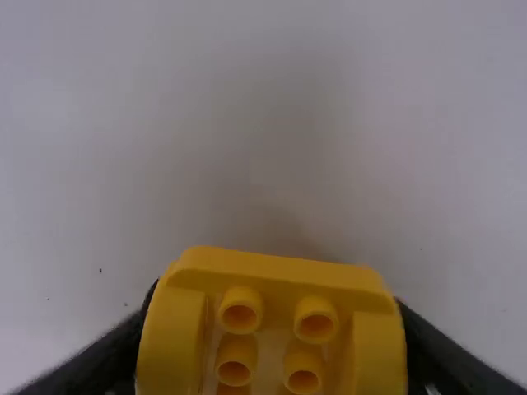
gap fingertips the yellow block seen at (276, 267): 2.7 centimeters
